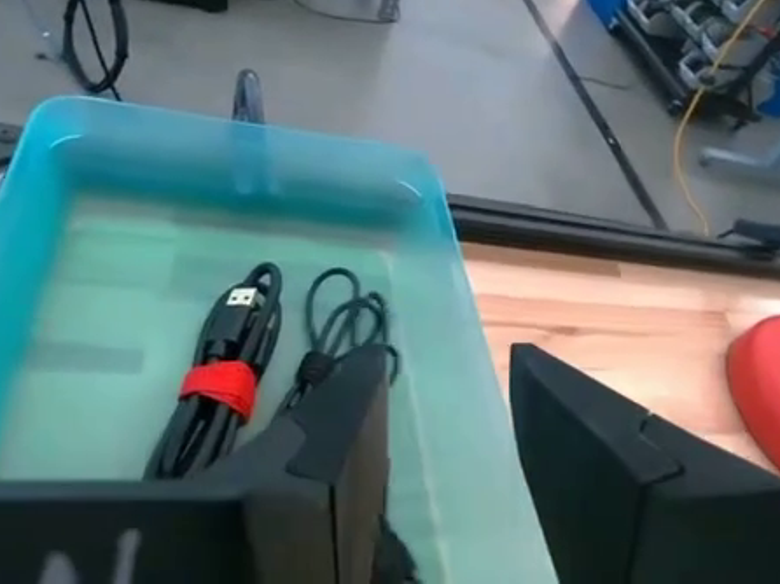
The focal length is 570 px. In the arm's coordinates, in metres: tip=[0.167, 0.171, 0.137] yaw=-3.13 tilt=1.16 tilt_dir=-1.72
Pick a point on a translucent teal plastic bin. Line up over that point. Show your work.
Translucent teal plastic bin: at (154, 198)
Where the gripper would land: below the image
Gap right in the image ≈ -0.103 m
Gap up in the image ≈ 0.177 m
Image right, in the arm's axes = (cos(yaw), sin(yaw)) = (cos(-3.13), sin(-3.13)) = (-1.000, -0.012)
Image up, in the arm's axes = (-sin(yaw), cos(yaw)) = (0.012, -1.000)
Move = gap right * image right + gap up * image up = -0.103 * (-1.000, -0.012) + 0.177 * (0.012, -1.000) = (0.105, -0.176) m
Target = tip + move = (0.167, 0.171) + (0.105, -0.176) = (0.272, -0.005) m
Distance to move = sqrt(0.105^2 + (-0.176)^2) = 0.205 m
Already lined up (within 0.02 m)? 0.205 >= 0.02, so no
